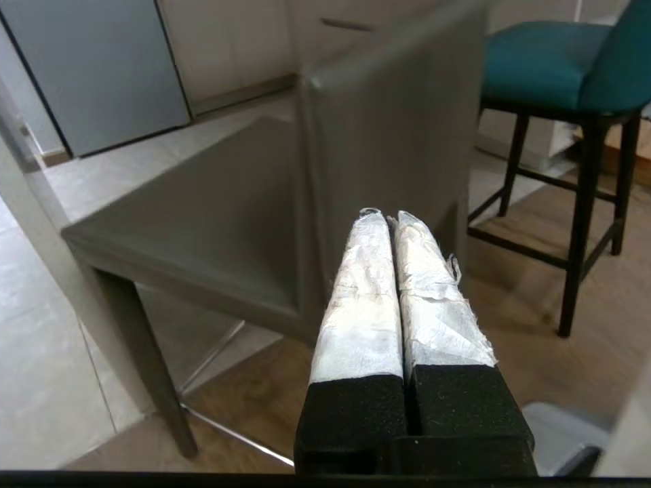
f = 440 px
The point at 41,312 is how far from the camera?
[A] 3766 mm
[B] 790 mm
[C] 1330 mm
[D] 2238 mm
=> [C] 1330 mm
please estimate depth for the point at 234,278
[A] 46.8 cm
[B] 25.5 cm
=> [A] 46.8 cm
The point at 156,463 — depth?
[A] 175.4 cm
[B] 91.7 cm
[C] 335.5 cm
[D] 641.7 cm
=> [B] 91.7 cm
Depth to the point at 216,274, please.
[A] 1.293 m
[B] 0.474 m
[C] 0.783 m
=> [B] 0.474 m
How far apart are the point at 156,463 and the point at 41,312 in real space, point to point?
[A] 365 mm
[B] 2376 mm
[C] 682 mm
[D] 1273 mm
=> [C] 682 mm
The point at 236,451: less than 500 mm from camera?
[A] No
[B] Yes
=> [A] No
